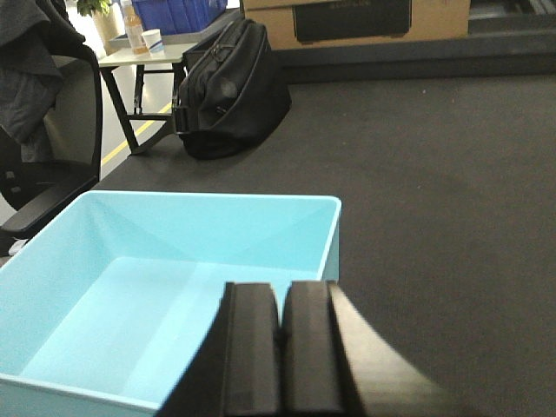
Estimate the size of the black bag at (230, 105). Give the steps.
True span ≈ 18.7 cm
Opposite edges: (209, 49), (246, 147)
Apparent span = √((246 − 209)² + (147 − 49)²) = 105 px
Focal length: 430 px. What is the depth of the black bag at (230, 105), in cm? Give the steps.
Depth = focal length × true span ÷ apparent span = 430 × 18.7 ÷ 105 = 76.6 cm
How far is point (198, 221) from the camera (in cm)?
48.9
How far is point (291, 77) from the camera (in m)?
1.020
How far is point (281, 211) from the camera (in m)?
0.452
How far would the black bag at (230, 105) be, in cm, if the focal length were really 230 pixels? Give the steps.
Depth = focal length × true span ÷ apparent span = 230 × 18.7 ÷ 105 = 41.0 cm
